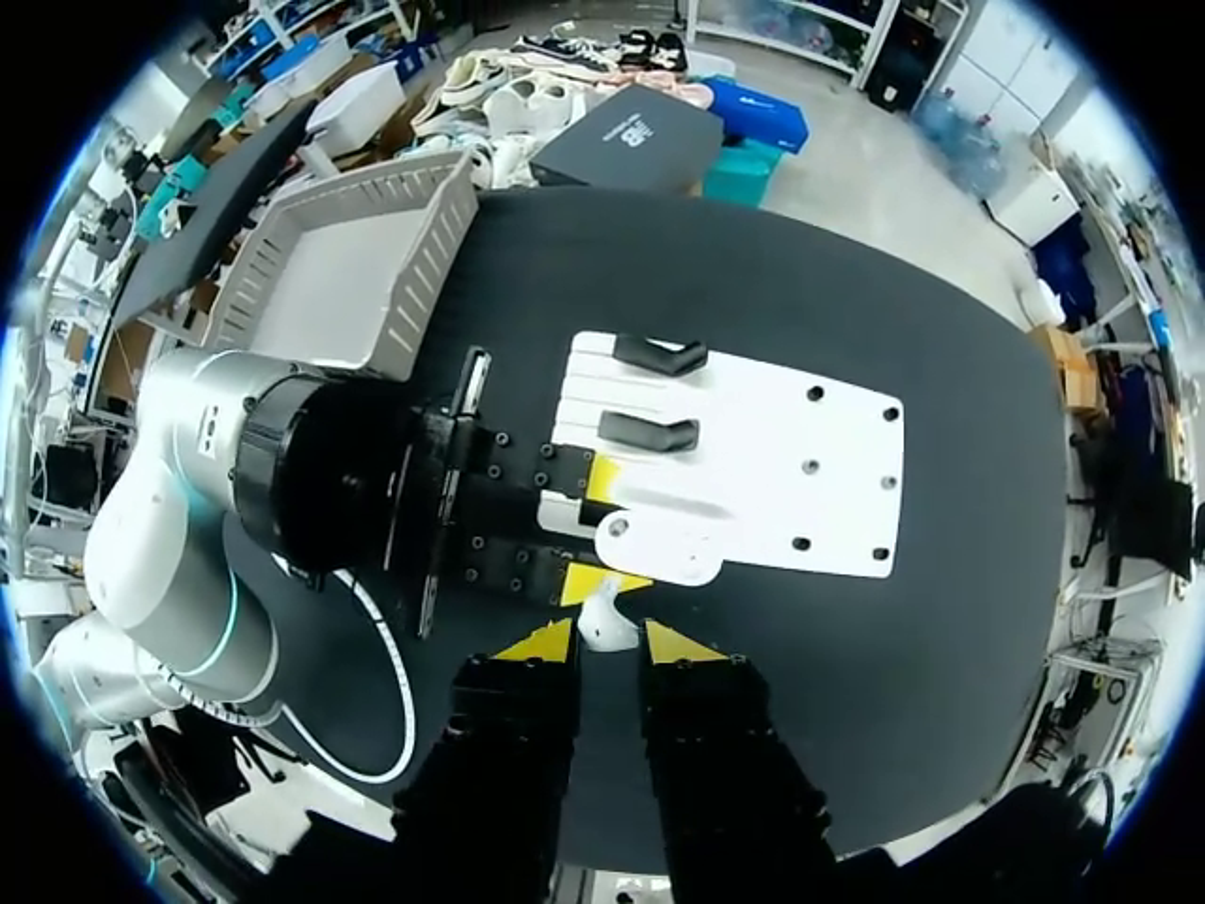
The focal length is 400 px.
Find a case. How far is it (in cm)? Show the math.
Position in the image: (659, 548)
Endpoints: (597, 532), (721, 563)
Size in the image = sqrt((721 - 597)^2 + (563 - 532)^2) = 128 px
True size: about 5.0 cm
Distance from the camera = focal length * true size / size in the image = 400 * 5.0 / 128 = 15.6 cm
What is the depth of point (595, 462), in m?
0.157
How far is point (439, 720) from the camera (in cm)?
28.7
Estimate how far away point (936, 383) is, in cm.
29.5
